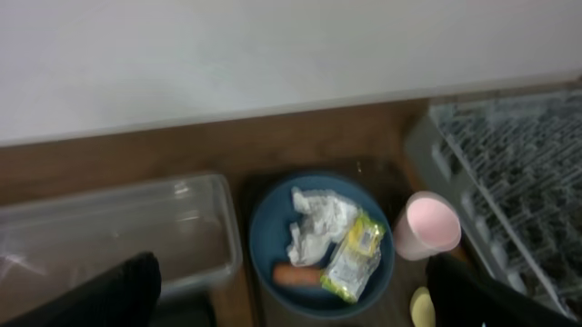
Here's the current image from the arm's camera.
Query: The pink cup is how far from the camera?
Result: approx. 43.4 cm
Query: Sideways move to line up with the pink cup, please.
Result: 19.9 cm to the right
